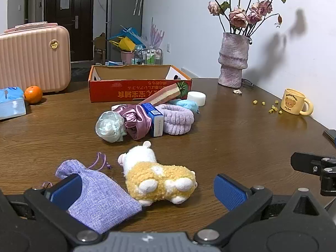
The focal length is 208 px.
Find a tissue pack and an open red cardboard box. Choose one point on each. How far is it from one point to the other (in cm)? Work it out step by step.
Tissue pack: pixel (8, 103), depth ≈ 48.5 cm
Open red cardboard box: pixel (138, 89), depth ≈ 62.9 cm
Offset across the image ≈ 36.4 cm
Depth offset = 62.9 - 48.5 = 14.4 cm
Distance = √(offset across the image² + depth offset²) = √(36.4² + 14.4²) = 39.1 cm
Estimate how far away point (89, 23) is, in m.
4.260
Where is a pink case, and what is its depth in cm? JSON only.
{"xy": [30, 58], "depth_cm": 58.5}
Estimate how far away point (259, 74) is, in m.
0.923
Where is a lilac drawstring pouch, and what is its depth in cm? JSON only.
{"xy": [100, 197], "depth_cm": 25.3}
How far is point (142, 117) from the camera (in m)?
0.441
